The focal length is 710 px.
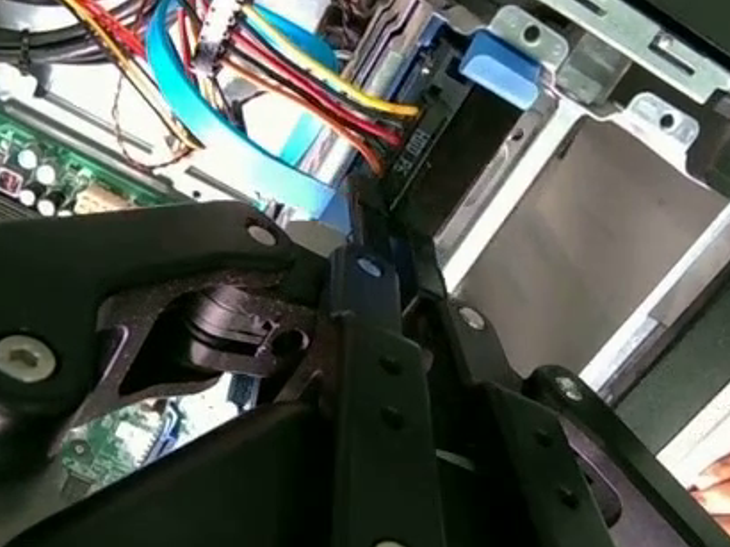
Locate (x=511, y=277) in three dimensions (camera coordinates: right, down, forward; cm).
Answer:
(6.0, 0.1, 29.4)

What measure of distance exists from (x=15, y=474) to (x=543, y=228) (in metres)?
0.245

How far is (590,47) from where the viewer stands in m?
0.153

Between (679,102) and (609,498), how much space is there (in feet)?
0.287

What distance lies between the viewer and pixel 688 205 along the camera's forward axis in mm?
191

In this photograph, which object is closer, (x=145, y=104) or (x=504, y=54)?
(x=504, y=54)

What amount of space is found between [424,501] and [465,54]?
0.102 metres

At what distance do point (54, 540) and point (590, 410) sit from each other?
8.9 cm

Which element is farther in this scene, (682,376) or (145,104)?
(145,104)

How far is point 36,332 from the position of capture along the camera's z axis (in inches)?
2.85

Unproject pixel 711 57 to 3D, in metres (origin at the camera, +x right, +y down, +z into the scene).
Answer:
(0.067, -0.042, 0.139)

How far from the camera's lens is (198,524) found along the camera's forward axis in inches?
2.72

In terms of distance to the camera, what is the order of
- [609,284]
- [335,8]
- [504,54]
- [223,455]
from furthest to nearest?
[335,8], [609,284], [504,54], [223,455]

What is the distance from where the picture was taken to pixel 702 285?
0.160 m

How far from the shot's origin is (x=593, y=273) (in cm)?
23.4

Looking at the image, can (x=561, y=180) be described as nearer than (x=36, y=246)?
No

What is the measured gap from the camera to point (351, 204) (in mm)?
154

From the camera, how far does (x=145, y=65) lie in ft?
0.727

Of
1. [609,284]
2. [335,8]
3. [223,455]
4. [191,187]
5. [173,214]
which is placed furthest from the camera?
[191,187]

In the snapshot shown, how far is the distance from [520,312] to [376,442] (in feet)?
0.651

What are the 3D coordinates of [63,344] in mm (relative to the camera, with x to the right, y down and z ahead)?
(-32, 8, 73)

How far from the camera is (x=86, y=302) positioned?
8.0 cm

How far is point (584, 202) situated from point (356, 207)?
0.139 m
